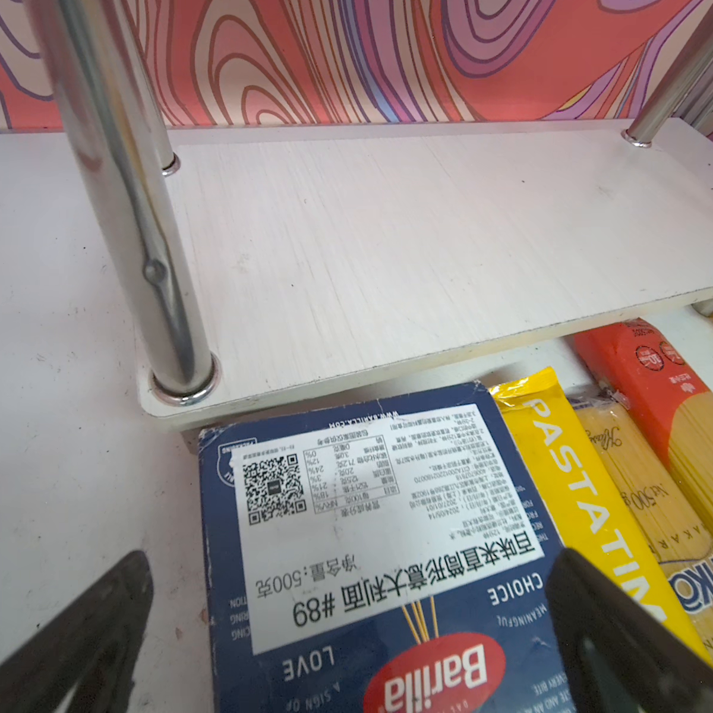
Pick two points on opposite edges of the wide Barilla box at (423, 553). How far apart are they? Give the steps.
Physical span ≈ 14.0 cm
Edge pixels: (207, 568), (561, 544)
Span in pixels = √((561 - 207)² + (568 - 544)²) = 355 px
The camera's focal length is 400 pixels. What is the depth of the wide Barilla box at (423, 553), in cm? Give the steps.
Depth = focal length · physical span / span in pixels = 400 · 14.0 / 355 = 15.8 cm
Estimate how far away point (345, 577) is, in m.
0.143
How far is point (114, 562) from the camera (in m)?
0.198
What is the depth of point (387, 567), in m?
0.147
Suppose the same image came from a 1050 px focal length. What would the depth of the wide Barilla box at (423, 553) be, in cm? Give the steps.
Depth = focal length · physical span / span in pixels = 1050 · 14.0 / 355 = 41.4 cm
